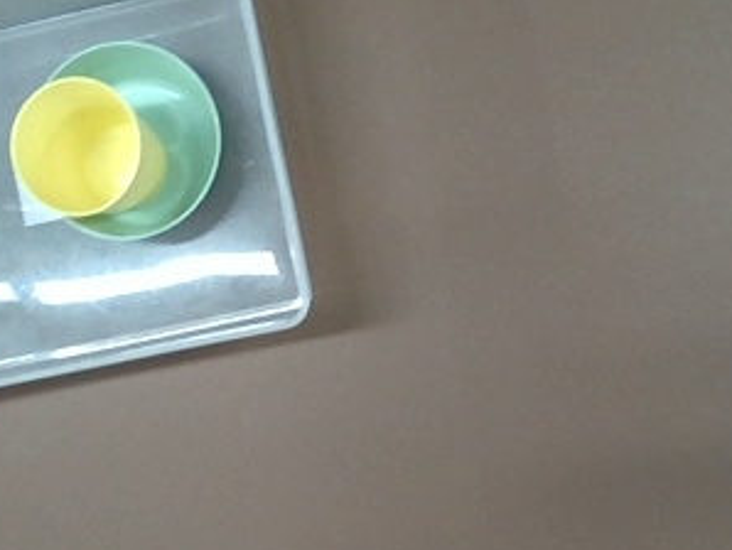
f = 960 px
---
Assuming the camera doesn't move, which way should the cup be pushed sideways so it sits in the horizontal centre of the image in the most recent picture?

right

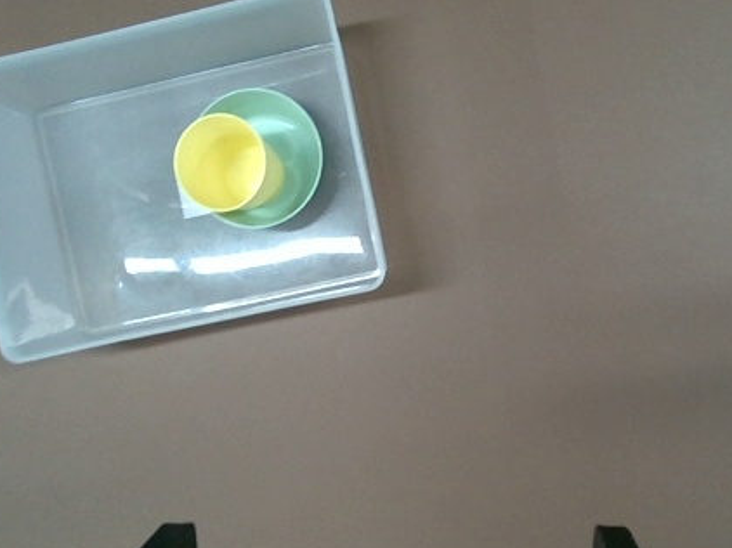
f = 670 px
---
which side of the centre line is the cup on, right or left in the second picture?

left

